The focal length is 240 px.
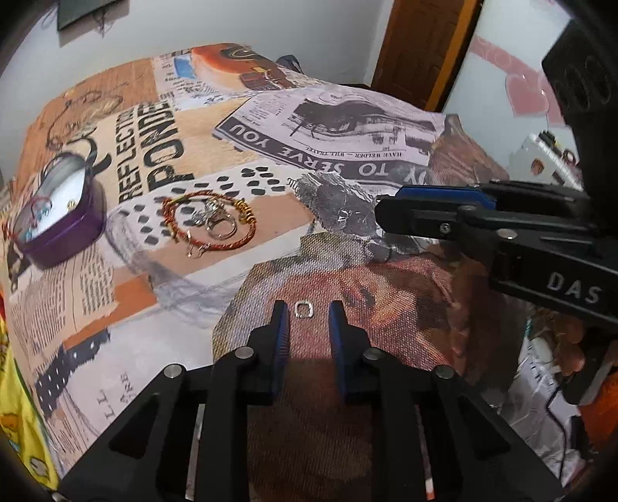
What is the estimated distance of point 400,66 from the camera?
1396 millimetres

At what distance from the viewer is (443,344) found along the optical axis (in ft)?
0.378

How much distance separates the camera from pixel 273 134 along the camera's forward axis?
0.224 metres

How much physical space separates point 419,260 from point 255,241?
0.113m

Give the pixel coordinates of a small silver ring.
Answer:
[303, 310]

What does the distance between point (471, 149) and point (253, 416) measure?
0.959 ft

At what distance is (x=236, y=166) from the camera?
19.3 centimetres

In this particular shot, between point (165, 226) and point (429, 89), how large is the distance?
6.372 ft

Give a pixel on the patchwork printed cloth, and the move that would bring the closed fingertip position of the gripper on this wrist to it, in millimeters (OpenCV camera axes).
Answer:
(270, 128), offset (-42, -163, 96)

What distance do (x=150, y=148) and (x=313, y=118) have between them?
0.607ft

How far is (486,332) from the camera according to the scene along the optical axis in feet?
0.408

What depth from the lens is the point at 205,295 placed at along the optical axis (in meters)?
0.122

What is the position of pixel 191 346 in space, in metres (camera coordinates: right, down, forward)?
(-0.060, 0.049, 0.102)

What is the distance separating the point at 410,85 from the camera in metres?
1.433

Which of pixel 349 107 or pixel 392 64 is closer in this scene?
pixel 349 107

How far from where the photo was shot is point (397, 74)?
1.463m

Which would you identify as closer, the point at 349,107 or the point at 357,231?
the point at 357,231

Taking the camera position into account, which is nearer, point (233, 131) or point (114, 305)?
point (114, 305)

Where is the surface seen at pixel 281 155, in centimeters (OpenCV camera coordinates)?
(-2.7, -8.9, 21.1)

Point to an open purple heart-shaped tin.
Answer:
[58,209]
